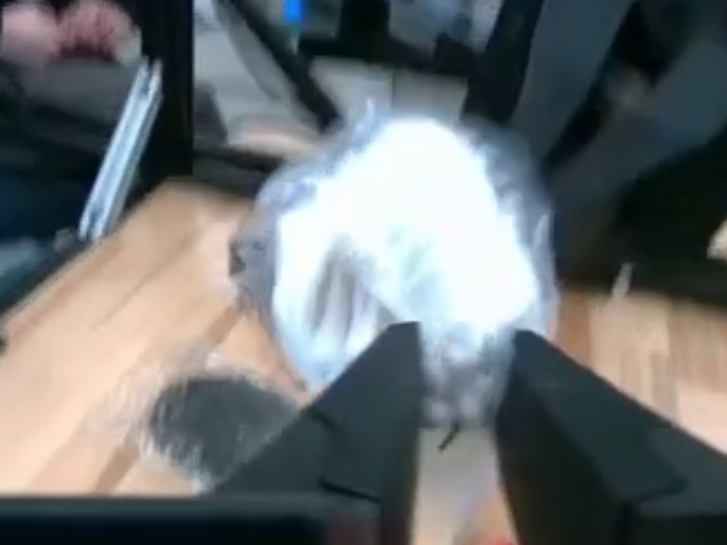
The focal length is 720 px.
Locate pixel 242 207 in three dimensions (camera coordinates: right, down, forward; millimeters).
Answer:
(-108, -59, 645)

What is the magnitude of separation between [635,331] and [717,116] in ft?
1.417

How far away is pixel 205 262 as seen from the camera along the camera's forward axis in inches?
22.42

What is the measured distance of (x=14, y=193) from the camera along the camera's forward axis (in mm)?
1166

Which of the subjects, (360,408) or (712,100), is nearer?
(360,408)

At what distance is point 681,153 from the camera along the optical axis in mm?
149

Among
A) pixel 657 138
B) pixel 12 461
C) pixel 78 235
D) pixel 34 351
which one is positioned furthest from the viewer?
pixel 78 235

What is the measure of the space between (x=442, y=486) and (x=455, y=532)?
0.096ft

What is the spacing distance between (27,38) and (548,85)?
0.717m

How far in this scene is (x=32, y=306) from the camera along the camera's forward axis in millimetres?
503

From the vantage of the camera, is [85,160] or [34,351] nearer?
[34,351]

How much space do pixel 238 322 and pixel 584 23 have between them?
0.389 m

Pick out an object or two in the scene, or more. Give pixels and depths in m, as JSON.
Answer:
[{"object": "packet", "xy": [400, 258], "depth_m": 0.113}]

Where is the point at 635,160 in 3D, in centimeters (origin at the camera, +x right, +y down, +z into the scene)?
(5.7, -2.3, 14.6)

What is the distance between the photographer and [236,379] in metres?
0.459

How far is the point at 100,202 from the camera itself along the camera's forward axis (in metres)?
0.588

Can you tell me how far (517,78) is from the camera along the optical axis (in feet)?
0.540

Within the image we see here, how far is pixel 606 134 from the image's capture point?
0.479 feet
